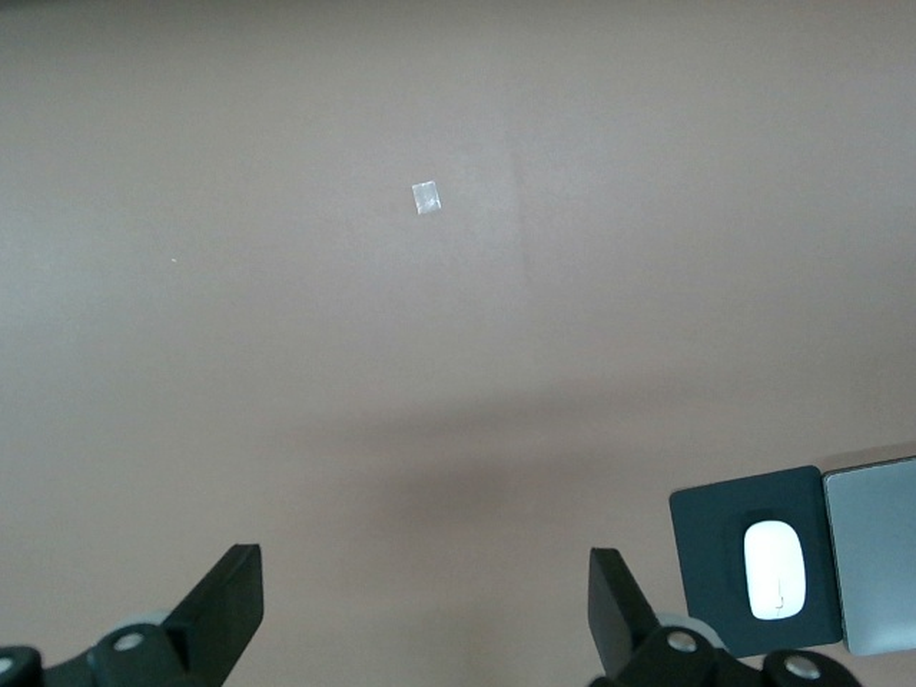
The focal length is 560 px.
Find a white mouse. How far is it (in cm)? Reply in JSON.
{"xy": [775, 568], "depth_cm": 59.1}
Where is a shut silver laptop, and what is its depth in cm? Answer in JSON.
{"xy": [873, 551], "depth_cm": 58.6}
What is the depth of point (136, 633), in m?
0.119
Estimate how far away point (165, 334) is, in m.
0.602
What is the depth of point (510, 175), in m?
0.566
